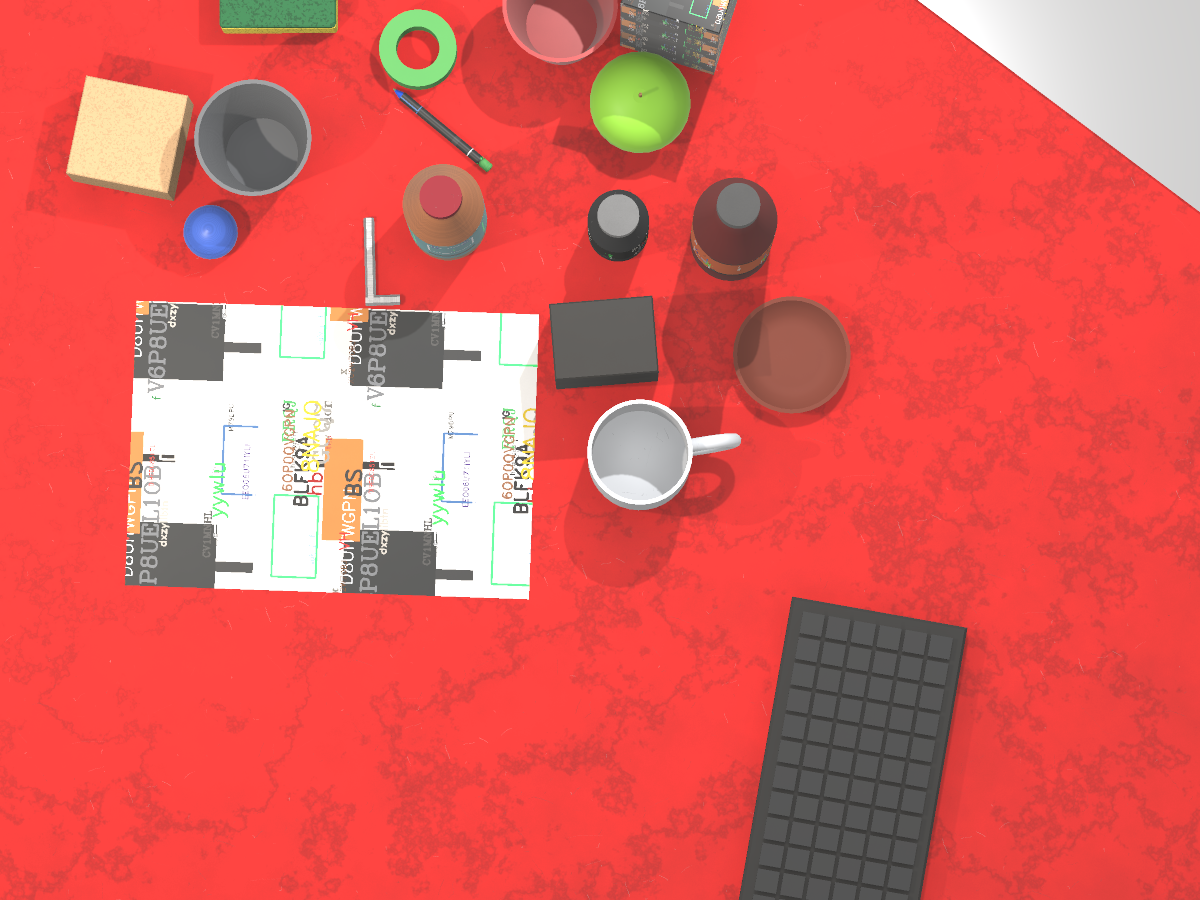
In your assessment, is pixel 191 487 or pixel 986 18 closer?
pixel 191 487

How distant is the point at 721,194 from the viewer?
3405 millimetres

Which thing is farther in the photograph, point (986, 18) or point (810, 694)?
point (986, 18)

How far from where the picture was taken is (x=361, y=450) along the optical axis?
3.626m

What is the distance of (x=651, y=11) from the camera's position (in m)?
3.442

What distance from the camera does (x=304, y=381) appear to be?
362.9cm

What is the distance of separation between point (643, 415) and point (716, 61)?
0.265m

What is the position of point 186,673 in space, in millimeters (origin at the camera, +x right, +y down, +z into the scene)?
(-303, 164, 3616)

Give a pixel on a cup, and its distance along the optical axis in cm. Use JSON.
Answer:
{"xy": [252, 137], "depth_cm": 363.7}

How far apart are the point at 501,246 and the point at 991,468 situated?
0.396 metres

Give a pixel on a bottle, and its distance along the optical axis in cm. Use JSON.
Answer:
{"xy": [733, 229], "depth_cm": 343.1}

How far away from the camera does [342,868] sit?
3.606 m

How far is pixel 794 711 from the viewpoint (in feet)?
11.806

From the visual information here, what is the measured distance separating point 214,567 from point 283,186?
0.959 ft

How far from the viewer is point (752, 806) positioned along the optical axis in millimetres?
3608

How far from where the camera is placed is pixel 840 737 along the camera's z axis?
359.4cm

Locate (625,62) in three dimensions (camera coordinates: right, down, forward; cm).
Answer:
(1.9, -28.2, 358.6)

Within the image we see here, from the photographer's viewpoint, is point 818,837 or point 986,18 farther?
point 986,18

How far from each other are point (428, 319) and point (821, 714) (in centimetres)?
41.0
